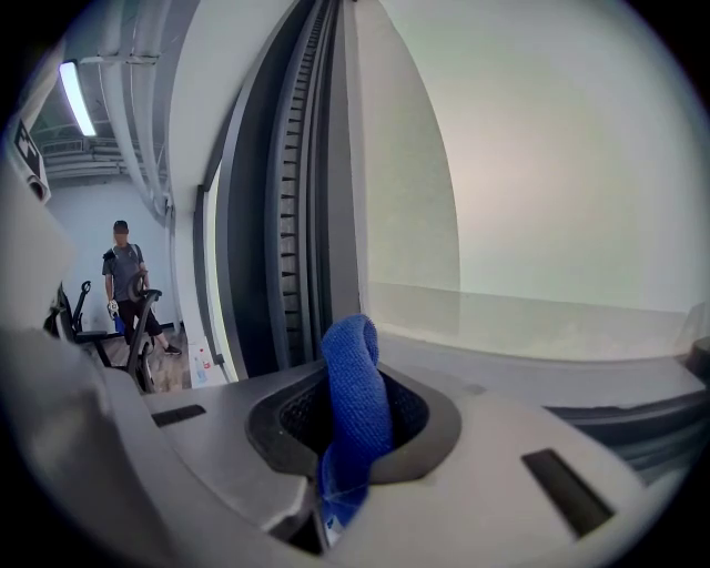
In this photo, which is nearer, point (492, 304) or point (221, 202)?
point (492, 304)

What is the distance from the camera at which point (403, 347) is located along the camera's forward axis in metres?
0.131

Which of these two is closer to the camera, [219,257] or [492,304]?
[492,304]

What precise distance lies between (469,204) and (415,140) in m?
0.077

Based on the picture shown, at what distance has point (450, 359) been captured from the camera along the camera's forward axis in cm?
10.7

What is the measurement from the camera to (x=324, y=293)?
0.133 meters

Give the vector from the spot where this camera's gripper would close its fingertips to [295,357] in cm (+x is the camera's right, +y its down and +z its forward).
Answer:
(-4.4, 1.2, 2.0)

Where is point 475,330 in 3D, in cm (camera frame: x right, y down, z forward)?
(9.2, 4.0, 11.2)

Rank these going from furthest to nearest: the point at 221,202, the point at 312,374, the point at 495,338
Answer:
the point at 221,202
the point at 495,338
the point at 312,374

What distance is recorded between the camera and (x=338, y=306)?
0.140m

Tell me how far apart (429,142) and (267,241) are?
159mm

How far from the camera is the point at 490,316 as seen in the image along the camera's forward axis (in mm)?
104

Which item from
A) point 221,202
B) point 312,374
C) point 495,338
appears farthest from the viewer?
point 221,202

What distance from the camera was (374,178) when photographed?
0.491 ft

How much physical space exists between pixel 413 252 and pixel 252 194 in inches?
5.66

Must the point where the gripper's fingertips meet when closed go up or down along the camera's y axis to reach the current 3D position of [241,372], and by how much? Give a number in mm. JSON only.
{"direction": "down", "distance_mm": 41}

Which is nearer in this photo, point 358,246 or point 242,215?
point 242,215

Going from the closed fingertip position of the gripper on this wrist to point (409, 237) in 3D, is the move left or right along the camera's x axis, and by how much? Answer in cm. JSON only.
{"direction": "right", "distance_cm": 5.2}

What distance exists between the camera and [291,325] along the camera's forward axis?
0.124m

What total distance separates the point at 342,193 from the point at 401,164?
0.061m

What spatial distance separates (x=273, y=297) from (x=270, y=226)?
0.055 metres

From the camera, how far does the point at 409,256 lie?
0.139 m

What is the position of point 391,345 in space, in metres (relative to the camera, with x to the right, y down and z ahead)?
(0.029, 0.057, 0.136)

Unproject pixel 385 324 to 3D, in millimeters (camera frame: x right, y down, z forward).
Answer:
(28, 45, 159)

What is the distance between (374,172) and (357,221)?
0.053 m

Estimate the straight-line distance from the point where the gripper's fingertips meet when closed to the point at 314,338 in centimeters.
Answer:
3.9

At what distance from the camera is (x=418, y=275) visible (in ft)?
0.447
